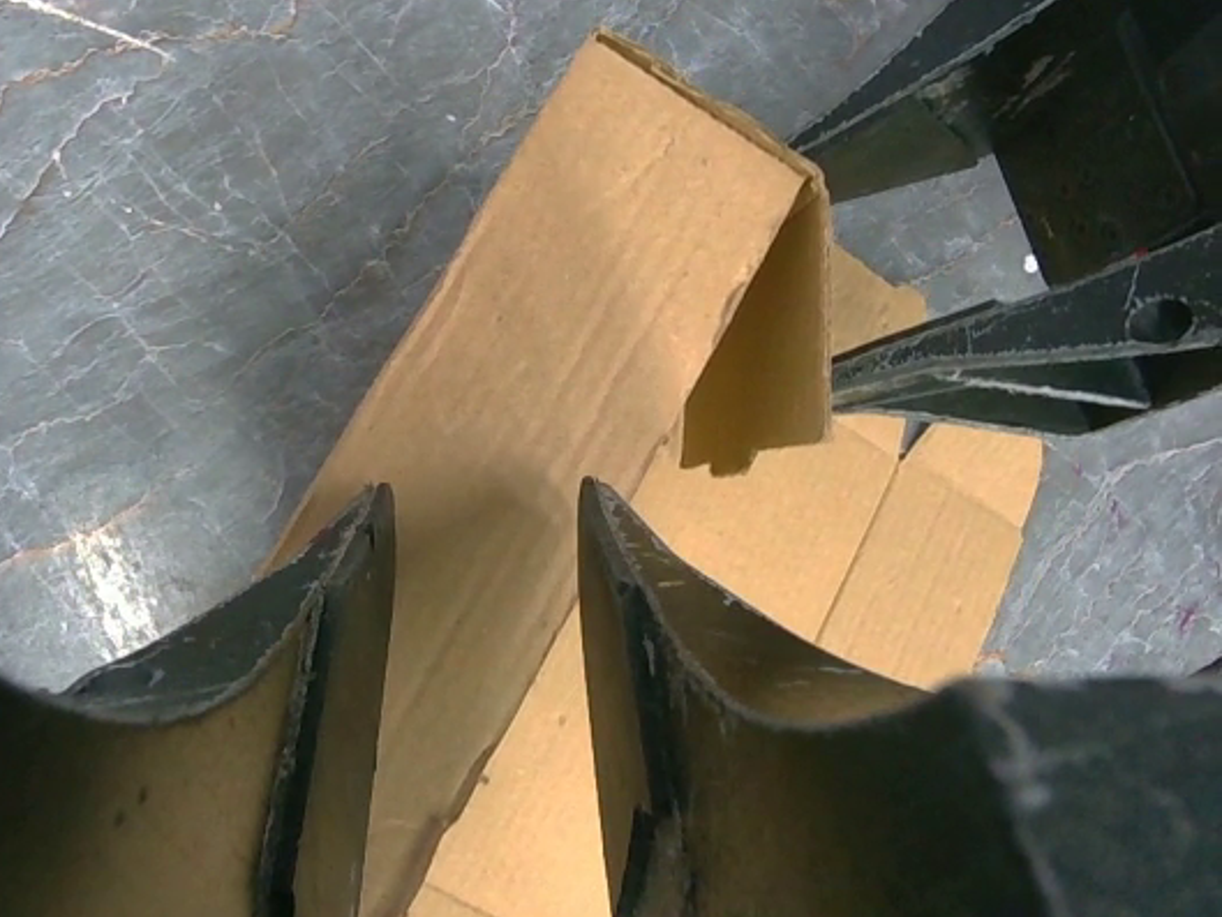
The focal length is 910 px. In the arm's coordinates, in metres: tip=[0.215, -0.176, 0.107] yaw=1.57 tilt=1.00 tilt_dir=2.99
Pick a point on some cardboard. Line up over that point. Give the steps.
Cardboard: at (546, 368)
Going straight down, the gripper lands at: (473, 510)
Gap right in the image ≈ 0.013 m
Gap up in the image ≈ 0.025 m
Image right, in the arm's axes = (cos(yaw), sin(yaw)) = (cos(1.57), sin(1.57)) = (0.001, 1.000)
Image up, in the arm's axes = (-sin(yaw), cos(yaw)) = (-1.000, 0.001)
Move = gap right · image right + gap up · image up = 0.013 · (0.001, 1.000) + 0.025 · (-1.000, 0.001) = (-0.025, 0.013) m
Goal = tip + move = (0.215, -0.176) + (-0.025, 0.013) = (0.190, -0.163) m
Distance to move = √((-0.025)² + 0.013²) = 0.028 m
Lined up before the move (within 0.02 m)? 0.028 ≥ 0.02, so no
